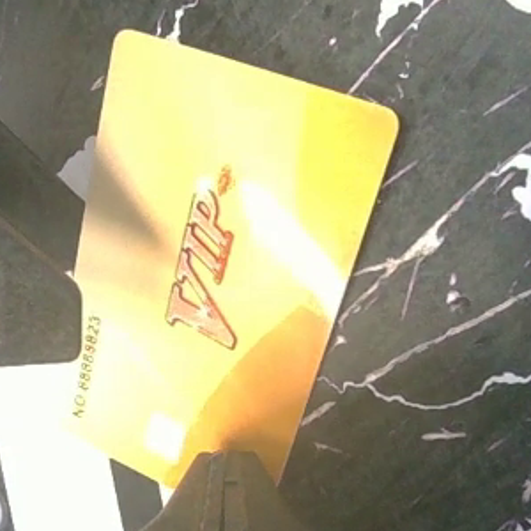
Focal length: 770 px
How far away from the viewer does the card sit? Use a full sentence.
The depth of the card is 14.0 cm.
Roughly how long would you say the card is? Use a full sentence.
The maximum extent of the card is roughly 8.4 cm.
